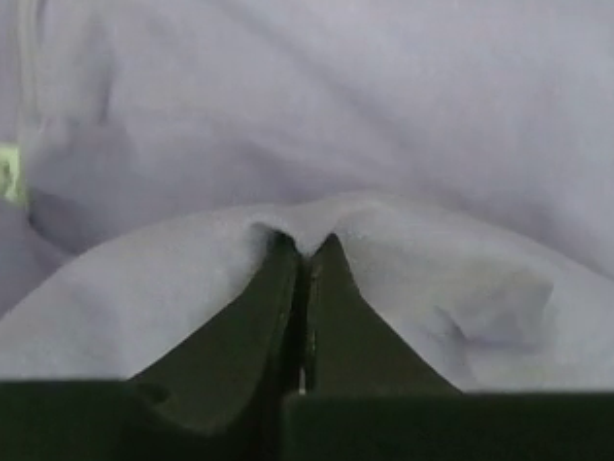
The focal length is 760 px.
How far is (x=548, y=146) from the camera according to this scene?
9.60 inches

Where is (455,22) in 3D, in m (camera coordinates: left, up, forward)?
(-0.049, 0.069, 0.244)

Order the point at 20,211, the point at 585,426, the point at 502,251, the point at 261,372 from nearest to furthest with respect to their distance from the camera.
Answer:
the point at 585,426 → the point at 261,372 → the point at 502,251 → the point at 20,211

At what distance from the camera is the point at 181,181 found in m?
0.26

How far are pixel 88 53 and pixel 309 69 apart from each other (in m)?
0.08

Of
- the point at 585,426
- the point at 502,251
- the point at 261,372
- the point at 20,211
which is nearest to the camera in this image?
the point at 585,426

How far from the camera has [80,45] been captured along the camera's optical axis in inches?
10.14

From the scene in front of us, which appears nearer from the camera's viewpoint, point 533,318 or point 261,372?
point 261,372

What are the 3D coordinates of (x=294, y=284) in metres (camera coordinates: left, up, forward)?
(0.002, -0.008, 0.117)

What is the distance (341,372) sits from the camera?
0.274 feet

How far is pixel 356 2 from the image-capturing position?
9.75 inches

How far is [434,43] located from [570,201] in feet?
0.22

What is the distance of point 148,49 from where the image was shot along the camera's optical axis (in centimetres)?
25.6

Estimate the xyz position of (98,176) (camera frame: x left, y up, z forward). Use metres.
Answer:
(0.071, 0.019, 0.263)

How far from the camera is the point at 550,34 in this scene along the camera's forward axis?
0.788 feet

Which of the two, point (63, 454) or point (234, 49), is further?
point (234, 49)

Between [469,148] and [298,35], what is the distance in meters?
0.07

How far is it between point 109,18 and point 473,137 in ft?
0.42

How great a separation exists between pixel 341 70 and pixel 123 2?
0.256 feet

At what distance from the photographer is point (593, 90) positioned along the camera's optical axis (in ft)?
0.79

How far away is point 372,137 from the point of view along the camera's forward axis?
0.824 feet

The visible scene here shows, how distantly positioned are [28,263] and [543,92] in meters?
0.18

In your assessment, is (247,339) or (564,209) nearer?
(247,339)
